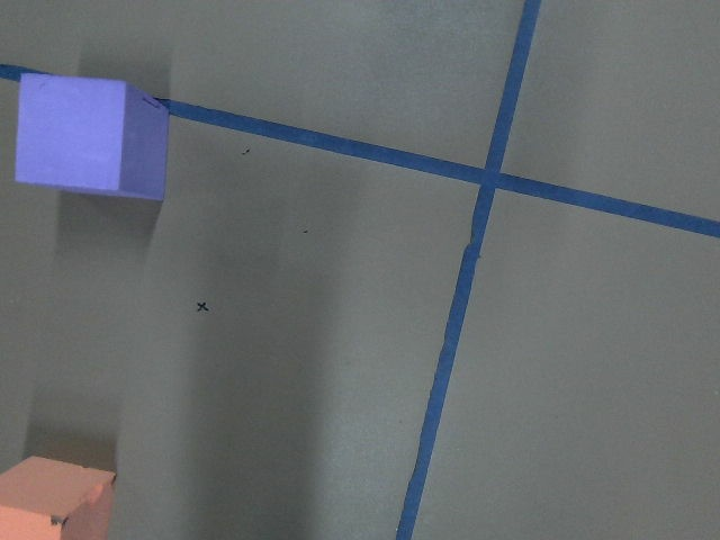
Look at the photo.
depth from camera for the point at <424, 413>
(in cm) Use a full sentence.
Relative to the camera, the point at <424, 413> sits at a depth of 34.6 centimeters.
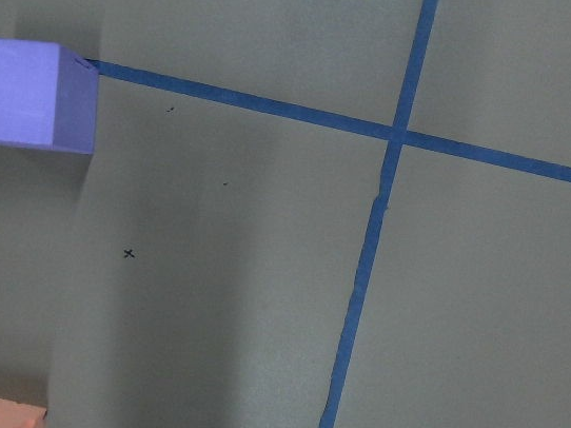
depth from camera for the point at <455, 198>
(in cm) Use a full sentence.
Relative to the camera, the point at <455, 198> sits at a depth of 34.3 centimeters.
